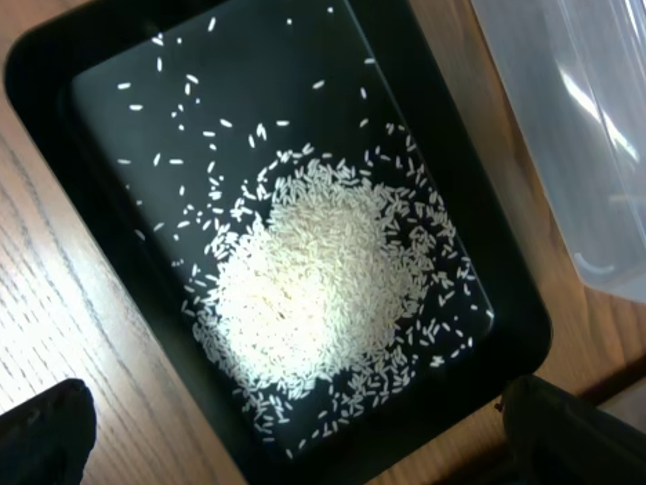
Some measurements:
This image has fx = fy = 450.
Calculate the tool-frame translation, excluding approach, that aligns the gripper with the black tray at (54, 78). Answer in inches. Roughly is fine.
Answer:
5 in left, 2 in up.
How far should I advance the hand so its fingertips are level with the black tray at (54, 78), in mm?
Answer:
About 160 mm.
